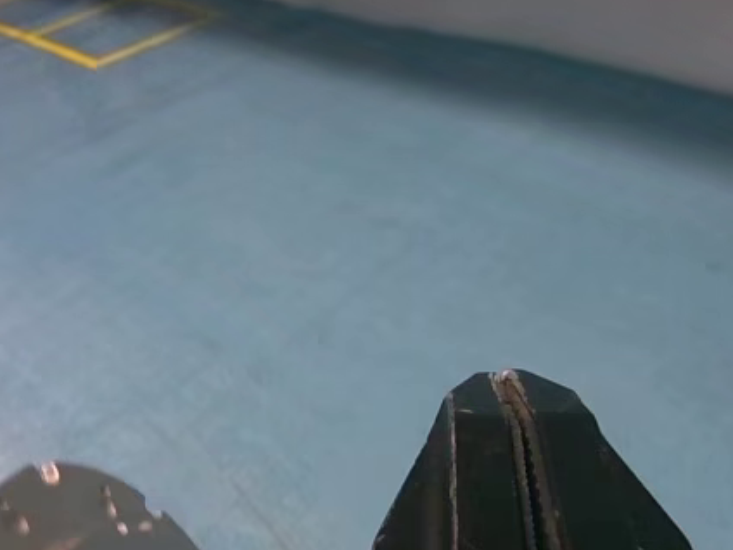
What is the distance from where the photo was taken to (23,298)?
394 millimetres

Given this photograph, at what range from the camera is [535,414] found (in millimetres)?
76

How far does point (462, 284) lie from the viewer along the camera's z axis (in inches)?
14.55

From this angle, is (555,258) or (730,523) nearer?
(730,523)

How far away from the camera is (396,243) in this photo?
40.1 centimetres

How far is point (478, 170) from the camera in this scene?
45.3 cm

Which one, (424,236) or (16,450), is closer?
(16,450)

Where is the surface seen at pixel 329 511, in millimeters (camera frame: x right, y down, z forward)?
(-15, 95, 271)

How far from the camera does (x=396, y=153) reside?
0.482 meters

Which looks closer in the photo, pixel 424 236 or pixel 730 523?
pixel 730 523

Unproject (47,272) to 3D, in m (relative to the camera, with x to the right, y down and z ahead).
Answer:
(-0.185, -0.001, 0.412)

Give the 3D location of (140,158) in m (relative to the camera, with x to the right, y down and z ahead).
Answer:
(-0.164, -0.085, 0.520)

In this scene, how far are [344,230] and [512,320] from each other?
4.79 inches

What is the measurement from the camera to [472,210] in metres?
0.421

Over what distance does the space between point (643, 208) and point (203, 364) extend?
0.884ft

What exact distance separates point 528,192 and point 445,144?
0.082 metres

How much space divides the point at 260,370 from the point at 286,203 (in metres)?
0.145

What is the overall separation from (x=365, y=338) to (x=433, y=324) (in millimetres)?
35

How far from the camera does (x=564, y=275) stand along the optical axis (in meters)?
0.368

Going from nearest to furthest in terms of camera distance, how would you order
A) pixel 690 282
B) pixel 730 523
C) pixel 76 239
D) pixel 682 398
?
pixel 730 523 → pixel 682 398 → pixel 690 282 → pixel 76 239

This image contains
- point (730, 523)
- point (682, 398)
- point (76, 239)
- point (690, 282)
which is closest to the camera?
point (730, 523)

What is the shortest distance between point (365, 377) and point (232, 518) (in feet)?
0.289

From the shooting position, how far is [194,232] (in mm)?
430
